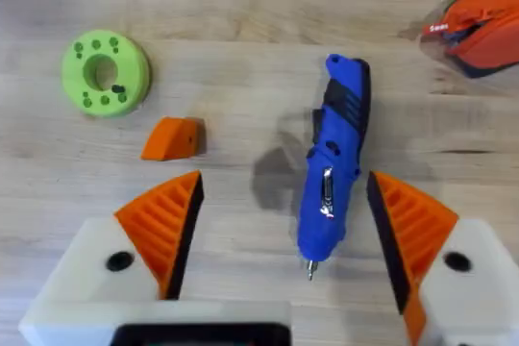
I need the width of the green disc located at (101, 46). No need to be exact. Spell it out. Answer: Nine centimetres.
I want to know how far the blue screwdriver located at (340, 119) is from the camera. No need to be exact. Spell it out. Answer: Thirty-four centimetres.
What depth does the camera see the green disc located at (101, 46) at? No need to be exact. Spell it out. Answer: Thirty-six centimetres.
